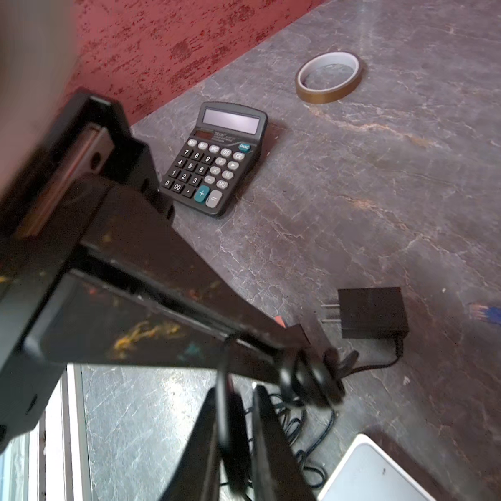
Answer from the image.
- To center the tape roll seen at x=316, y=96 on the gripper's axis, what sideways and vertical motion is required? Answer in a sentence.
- Aligning the claw with the tape roll seen at x=316, y=96 in the gripper's frame takes 12 centimetres to the right and 8 centimetres up.
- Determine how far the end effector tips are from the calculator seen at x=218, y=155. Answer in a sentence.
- The calculator seen at x=218, y=155 sits 33 centimetres from the gripper's fingertips.
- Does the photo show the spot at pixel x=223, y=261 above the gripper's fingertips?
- Yes.
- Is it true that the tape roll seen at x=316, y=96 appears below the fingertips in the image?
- No.
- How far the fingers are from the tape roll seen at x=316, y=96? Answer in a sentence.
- The gap from the gripper tips to the tape roll seen at x=316, y=96 is around 41 centimetres.
